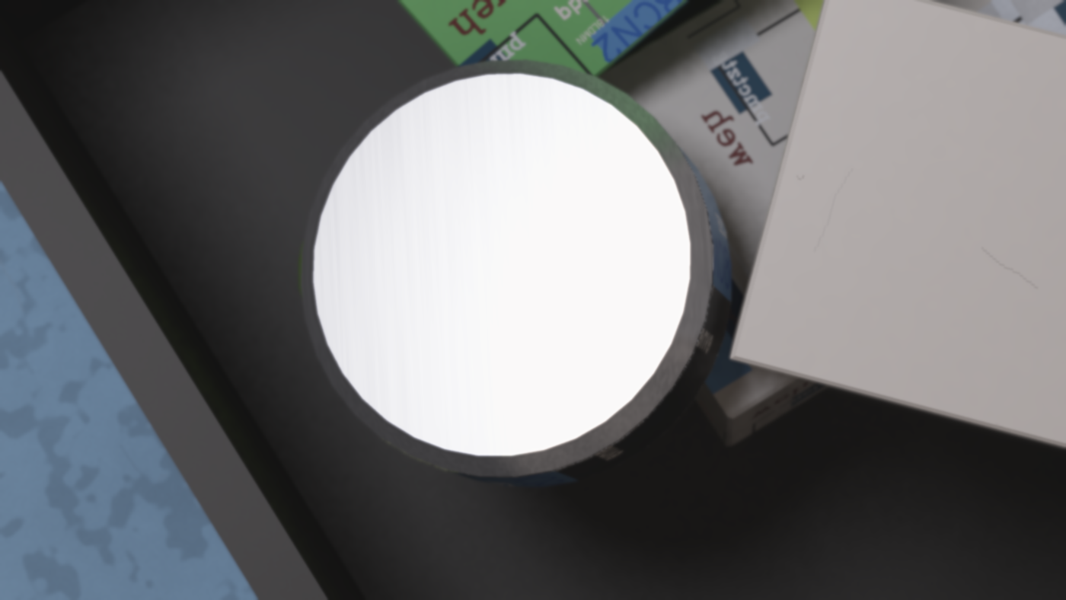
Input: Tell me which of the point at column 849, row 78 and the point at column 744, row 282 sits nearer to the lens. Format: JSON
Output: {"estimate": "point at column 849, row 78"}
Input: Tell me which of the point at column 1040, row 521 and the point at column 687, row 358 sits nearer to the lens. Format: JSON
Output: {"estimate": "point at column 687, row 358"}
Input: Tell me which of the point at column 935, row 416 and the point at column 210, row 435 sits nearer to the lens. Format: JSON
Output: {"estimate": "point at column 210, row 435"}
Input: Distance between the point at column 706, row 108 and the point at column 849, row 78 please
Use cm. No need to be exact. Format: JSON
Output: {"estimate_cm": 10}
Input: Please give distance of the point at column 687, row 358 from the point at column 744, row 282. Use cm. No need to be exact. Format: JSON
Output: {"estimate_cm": 6}
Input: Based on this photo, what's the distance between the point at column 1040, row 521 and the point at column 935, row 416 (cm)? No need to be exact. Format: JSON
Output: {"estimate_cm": 4}
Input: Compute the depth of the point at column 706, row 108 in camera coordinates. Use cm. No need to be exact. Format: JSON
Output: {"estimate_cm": 64}
